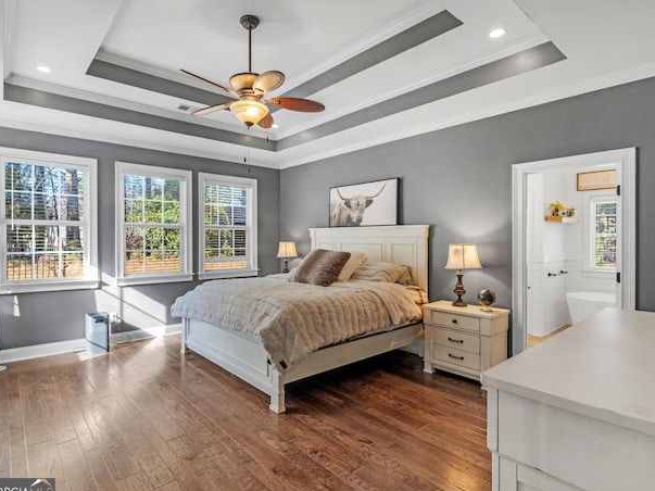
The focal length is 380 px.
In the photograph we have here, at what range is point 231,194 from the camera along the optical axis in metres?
5.83

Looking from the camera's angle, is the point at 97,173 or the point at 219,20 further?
the point at 97,173

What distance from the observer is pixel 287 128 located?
5053mm

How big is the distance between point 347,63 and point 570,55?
175cm

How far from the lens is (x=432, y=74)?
3392 millimetres

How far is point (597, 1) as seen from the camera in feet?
6.65

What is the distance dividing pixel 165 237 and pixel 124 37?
2.67 metres

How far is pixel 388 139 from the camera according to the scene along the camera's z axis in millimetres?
4626

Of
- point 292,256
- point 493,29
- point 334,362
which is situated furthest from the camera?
point 292,256

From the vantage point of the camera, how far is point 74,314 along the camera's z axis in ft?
14.5

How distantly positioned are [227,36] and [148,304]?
3.48m

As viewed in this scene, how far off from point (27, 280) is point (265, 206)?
326cm

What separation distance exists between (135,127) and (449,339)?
407cm

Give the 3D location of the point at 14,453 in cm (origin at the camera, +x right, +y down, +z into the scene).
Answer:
(-192, 127, 230)

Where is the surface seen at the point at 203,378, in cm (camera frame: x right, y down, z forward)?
(-116, 125, 353)

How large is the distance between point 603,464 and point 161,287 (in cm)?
515

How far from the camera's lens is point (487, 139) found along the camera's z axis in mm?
3742

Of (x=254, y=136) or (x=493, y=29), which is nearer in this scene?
(x=493, y=29)

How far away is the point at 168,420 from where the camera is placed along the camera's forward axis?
272cm

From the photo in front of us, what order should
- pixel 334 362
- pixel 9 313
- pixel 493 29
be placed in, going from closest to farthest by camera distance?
pixel 493 29 → pixel 334 362 → pixel 9 313

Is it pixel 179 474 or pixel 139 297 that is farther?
pixel 139 297

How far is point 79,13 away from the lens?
2511 millimetres

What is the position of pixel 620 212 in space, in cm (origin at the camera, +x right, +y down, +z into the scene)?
(229, -26, 296)
